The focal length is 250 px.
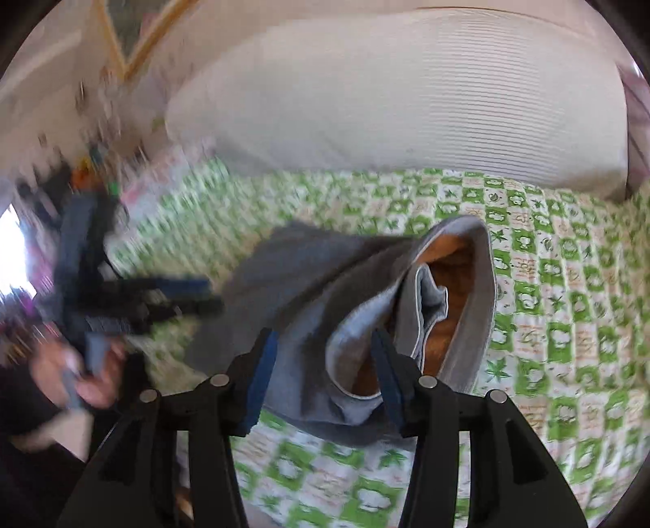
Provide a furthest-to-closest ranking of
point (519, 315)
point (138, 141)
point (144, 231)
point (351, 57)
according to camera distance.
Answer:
point (138, 141) > point (144, 231) > point (351, 57) > point (519, 315)

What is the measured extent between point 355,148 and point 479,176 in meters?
0.289

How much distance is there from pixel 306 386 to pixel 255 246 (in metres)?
0.325

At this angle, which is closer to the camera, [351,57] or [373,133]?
[351,57]

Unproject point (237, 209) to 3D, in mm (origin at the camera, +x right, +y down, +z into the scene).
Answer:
(-201, -141, 559)

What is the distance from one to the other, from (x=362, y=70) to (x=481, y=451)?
0.572m

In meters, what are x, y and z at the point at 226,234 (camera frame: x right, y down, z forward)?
(-0.208, -0.074, 0.510)

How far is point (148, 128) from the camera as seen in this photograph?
1.147 m

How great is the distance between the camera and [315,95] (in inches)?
18.40

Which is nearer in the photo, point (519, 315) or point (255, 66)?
point (519, 315)

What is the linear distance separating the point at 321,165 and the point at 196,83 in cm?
52.6

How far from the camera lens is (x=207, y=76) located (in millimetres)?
530

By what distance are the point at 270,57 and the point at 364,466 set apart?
73.3cm

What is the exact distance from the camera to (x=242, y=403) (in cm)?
7.0

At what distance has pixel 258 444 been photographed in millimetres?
192

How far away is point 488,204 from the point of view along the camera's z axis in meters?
0.317

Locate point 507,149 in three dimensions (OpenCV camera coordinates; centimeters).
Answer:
(36.6, -23.6, 35.1)

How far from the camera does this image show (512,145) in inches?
13.35

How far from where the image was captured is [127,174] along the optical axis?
133.5cm

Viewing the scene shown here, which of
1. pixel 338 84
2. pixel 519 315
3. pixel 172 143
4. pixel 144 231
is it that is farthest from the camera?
pixel 172 143

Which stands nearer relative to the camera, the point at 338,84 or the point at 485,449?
the point at 485,449

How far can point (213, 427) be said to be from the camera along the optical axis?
5.5cm

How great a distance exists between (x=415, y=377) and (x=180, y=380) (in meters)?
0.345
